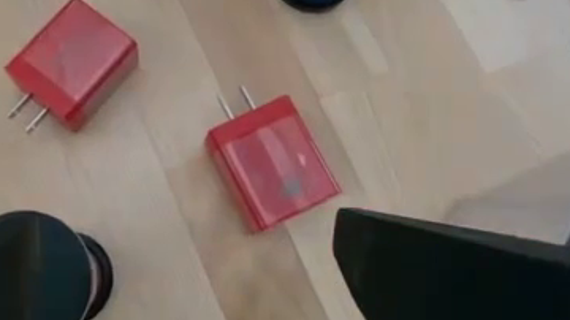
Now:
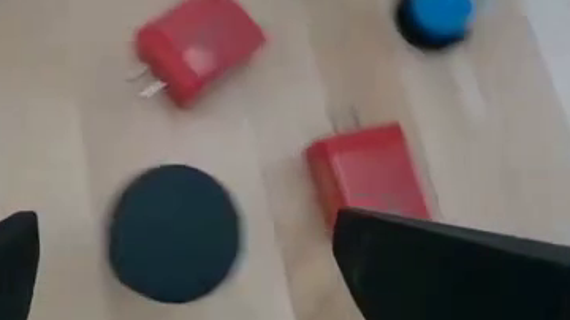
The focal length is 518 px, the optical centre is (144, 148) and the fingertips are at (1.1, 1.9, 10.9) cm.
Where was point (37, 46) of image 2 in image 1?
out of view
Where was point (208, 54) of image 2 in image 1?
[80, 73]
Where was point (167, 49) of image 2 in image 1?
[38, 79]
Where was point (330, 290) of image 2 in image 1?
[253, 281]
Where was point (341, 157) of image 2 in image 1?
[233, 144]
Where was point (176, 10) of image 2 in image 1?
[38, 37]
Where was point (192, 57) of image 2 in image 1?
[64, 80]
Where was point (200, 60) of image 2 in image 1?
[73, 81]
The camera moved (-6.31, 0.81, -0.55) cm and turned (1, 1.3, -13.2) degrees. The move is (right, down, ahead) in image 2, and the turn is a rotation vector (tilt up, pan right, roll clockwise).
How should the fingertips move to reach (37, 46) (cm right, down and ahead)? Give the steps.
Same point in image 1: out of view, so can't triangulate
Estimated depth ~ 29.2 cm
Right of the camera = (x - centre x) * depth / focal length = (37 - 144) * 29.2 / 518 = -6.0 cm
Down from the camera = (y - centre y) * depth / focal length = (46 - 148) * 29.2 / 518 = -5.7 cm
Offset = (right, down, depth) - fingertips = (-6.0, -5.7, 29.2) - (1.1, 1.9, 10.9) = (-7.1, -7.6, 18.3) cm
Between the fingers? no
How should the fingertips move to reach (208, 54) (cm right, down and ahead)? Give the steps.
Same point in image 1: (80, 73)
Lens distortion: small
With the camera's turn undone = (80, 73) rotated by (-1, -1.3, 13.2) degrees = (86, 68)
Shift in x = 86 - 208 = -122 px
Pixels from centre = 86 - 144 = -58 px
Depth = (focal length * move right - pixels from centre * move ahead) / shift = (518 * (-6.31) - (-58) * (-0.55)) / (-122) = (-3268.58 - 31.9) / (-122) = -3300.48 / (-122) = 27.1 cm
Right of the camera = (x - centre x) * depth / focal length = (208 - 144) * 27.1 / 518 = 3.3 cm
Down from the camera = (y - centre y) * depth / focal length = (54 - 148) * 27.1 / 518 = -4.9 cm
Offset = (right, down, depth) - fingertips = (3.3, -4.9, 27.1) - (1.1, 1.9, 10.9) = (2.2, -6.8, 16.2) cm
Between the fingers? no
